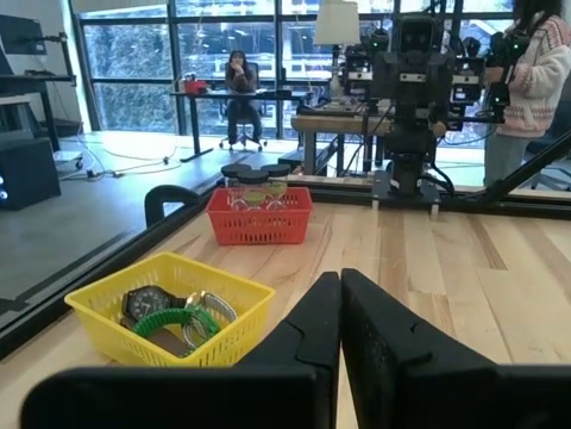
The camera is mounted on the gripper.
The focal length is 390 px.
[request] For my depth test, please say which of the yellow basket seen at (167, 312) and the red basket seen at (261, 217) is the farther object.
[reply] The red basket, by depth.
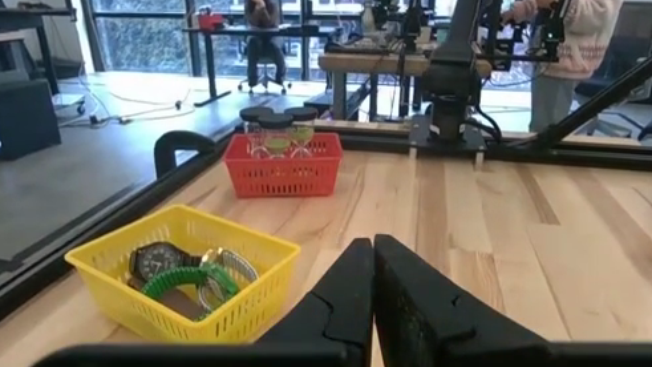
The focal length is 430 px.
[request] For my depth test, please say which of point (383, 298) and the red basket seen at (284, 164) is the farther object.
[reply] The red basket seen at (284, 164), by depth.
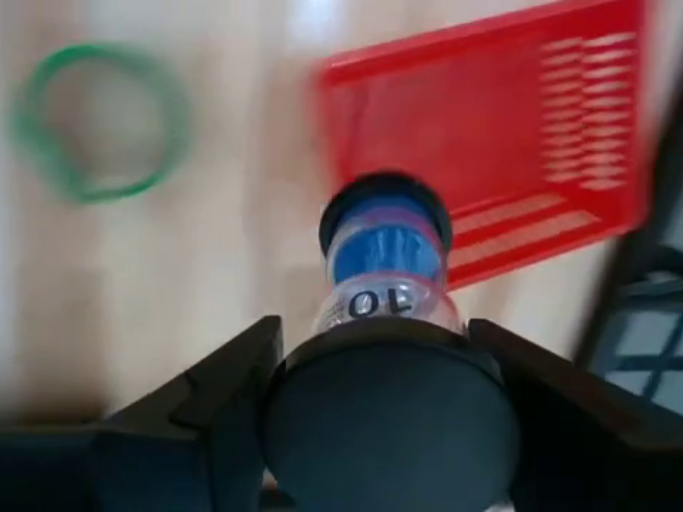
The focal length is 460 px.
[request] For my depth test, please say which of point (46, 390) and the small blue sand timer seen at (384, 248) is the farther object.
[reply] Point (46, 390), by depth.
